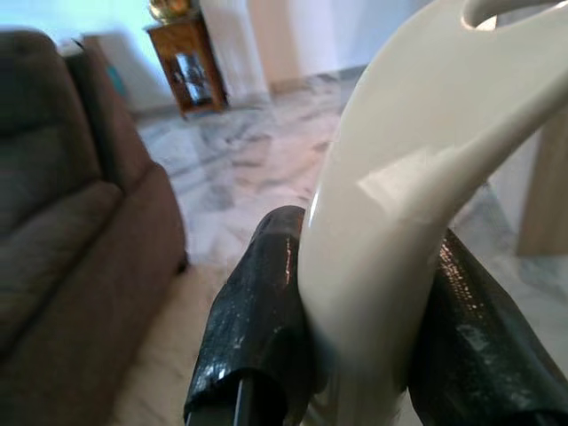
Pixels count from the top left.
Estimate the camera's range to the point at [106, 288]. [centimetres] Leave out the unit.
93.0
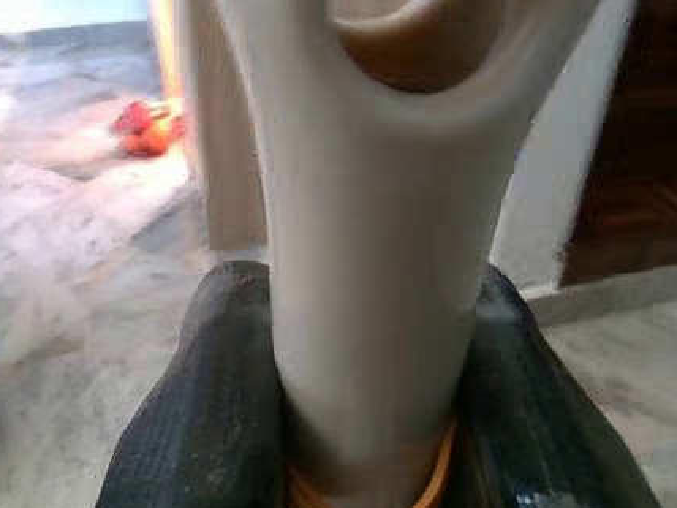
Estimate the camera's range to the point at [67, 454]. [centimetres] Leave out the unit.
100.4
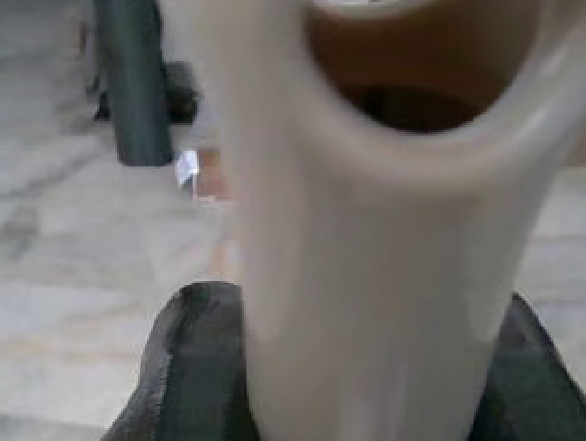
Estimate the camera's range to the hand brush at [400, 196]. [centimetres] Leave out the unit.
6.8
